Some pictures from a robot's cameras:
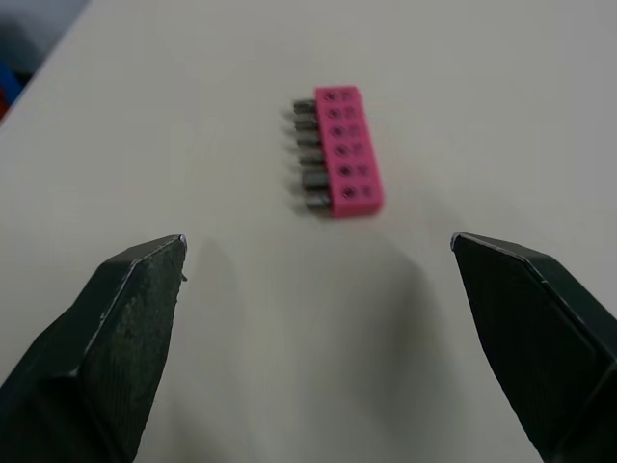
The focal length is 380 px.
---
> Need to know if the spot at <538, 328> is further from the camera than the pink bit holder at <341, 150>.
no
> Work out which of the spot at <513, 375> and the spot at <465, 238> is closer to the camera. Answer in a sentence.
That would be the spot at <513, 375>.
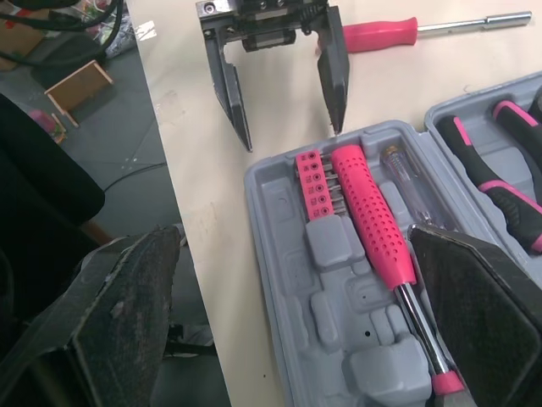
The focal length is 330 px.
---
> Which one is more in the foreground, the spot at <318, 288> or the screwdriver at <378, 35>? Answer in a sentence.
Pretty sure it's the spot at <318, 288>.
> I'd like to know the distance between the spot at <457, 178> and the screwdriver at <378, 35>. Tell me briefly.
Straight line: 0.178 m.
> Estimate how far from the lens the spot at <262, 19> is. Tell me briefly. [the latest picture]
Close to 0.211 m.
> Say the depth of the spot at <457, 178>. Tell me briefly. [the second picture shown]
0.198 m or so.
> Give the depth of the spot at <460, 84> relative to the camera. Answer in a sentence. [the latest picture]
The depth is 0.275 m.
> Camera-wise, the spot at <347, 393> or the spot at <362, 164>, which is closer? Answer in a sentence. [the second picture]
Pretty sure it's the spot at <347, 393>.
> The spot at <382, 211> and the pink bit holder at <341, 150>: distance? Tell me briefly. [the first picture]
Estimated: 0.025 m.
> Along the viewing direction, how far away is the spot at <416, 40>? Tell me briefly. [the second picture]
0.315 m or so.
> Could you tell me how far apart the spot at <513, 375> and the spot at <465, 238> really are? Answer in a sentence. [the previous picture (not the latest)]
It comes to 0.033 m.
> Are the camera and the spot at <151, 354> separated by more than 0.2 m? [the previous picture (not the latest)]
no
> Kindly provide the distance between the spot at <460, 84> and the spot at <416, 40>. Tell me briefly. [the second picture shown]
Around 0.072 m.
